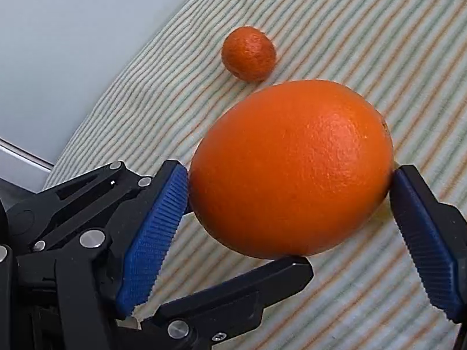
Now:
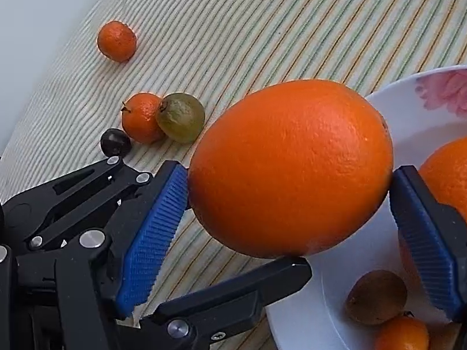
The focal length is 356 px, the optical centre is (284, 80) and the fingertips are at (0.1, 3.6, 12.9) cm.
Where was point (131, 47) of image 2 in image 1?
[271, 65]
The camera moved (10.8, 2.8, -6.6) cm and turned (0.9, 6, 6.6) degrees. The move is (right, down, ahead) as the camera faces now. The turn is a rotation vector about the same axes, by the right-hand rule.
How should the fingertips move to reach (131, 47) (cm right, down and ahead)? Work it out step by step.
In image 1: (271, 65)
Lens distortion: too large to triangulate
Depth by eye ~ 31.0 cm
Right of the camera ~ -14.2 cm
Down from the camera ~ -3.1 cm
Offset = (right, down, depth) - fingertips = (-14.2, -3.1, 31.0) - (0.1, 3.6, 12.9) = (-14.3, -6.7, 18.1) cm
Would closing now pinch that exact spot? no
